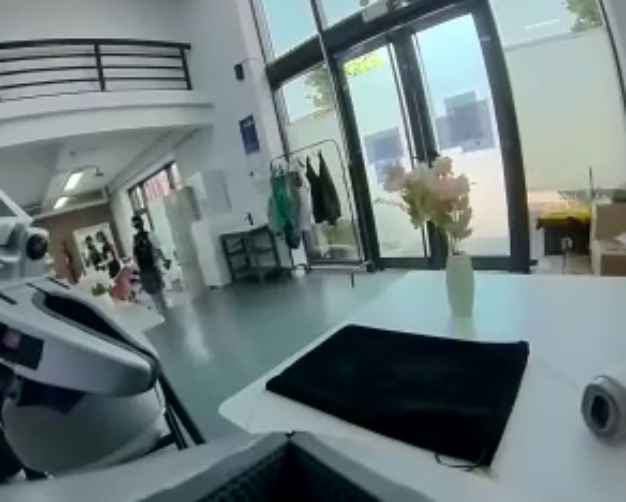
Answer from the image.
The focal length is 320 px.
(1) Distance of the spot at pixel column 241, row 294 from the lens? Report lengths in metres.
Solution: roughly 3.905 metres
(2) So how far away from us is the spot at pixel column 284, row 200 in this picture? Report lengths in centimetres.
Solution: roughly 373.7 centimetres
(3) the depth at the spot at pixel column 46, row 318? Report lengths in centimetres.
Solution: roughly 14.3 centimetres
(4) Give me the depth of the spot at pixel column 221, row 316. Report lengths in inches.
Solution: roughly 128.7 inches
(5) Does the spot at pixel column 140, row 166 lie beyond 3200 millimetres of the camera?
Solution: yes
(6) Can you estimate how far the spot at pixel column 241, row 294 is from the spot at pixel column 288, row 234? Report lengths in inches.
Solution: roughly 37.1 inches
